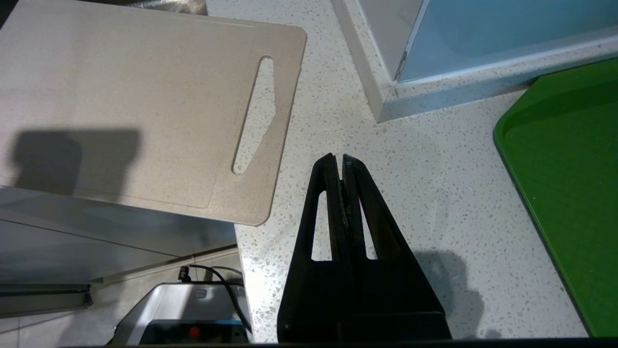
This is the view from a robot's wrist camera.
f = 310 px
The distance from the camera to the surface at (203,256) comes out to 107.7 centimetres.
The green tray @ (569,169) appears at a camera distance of 32.0 centimetres.
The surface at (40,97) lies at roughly 36.0 centimetres from the camera.
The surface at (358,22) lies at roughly 33.5 centimetres from the camera.
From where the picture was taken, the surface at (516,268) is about 29.1 centimetres away.
